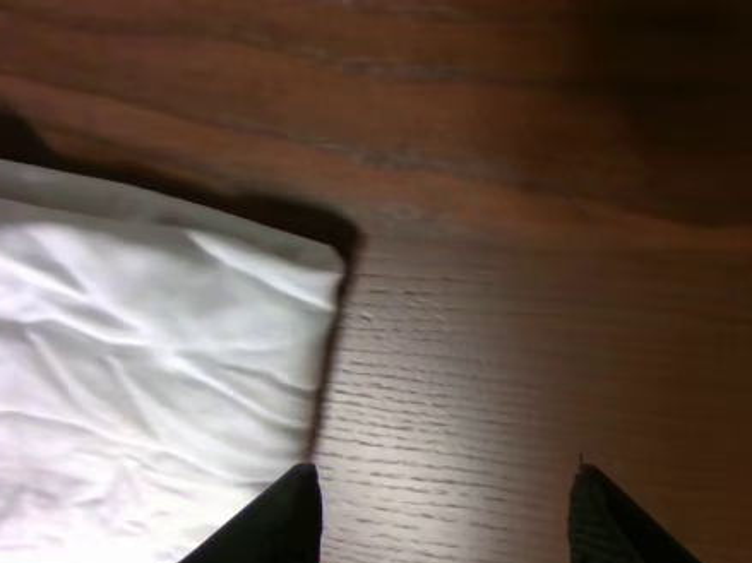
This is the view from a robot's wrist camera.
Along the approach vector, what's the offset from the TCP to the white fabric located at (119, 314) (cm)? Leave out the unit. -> 10.2
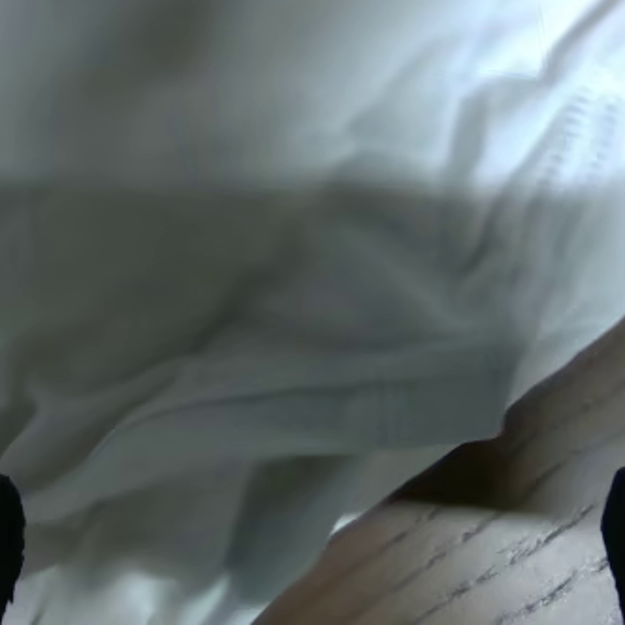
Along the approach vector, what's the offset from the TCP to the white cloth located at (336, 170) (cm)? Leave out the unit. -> 6.1
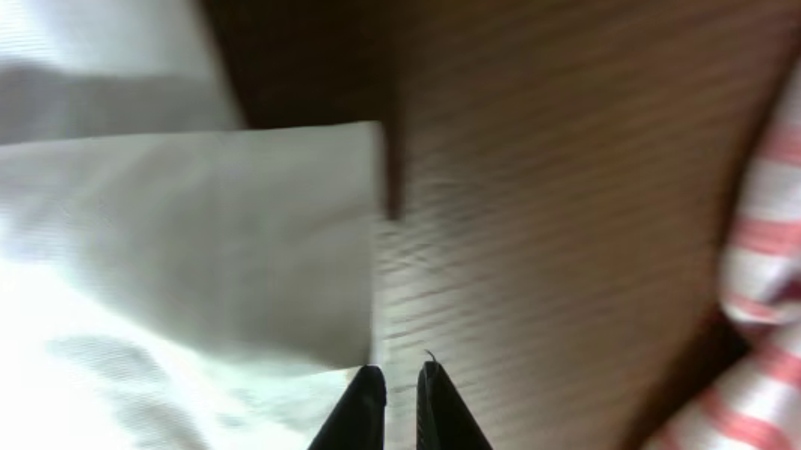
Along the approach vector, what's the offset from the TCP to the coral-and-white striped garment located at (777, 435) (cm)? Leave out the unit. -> 2.5
